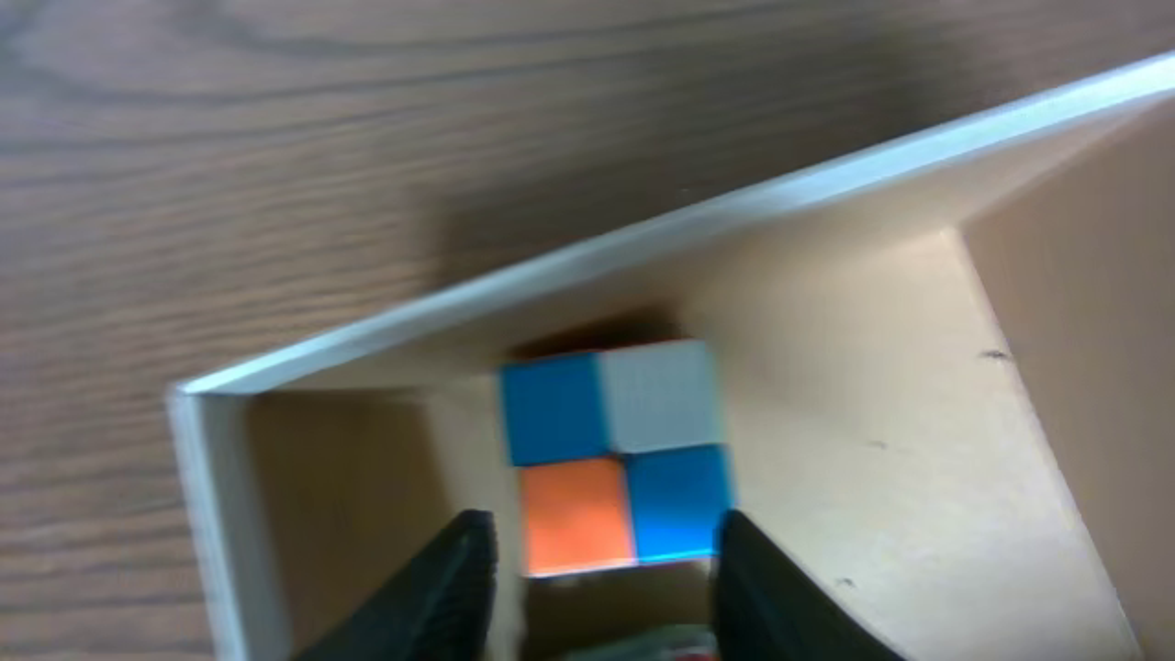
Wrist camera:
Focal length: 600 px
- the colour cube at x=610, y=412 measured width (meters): 0.05
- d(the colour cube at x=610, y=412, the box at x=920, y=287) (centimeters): 12
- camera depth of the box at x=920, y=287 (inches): 7
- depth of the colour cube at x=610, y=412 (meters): 0.14
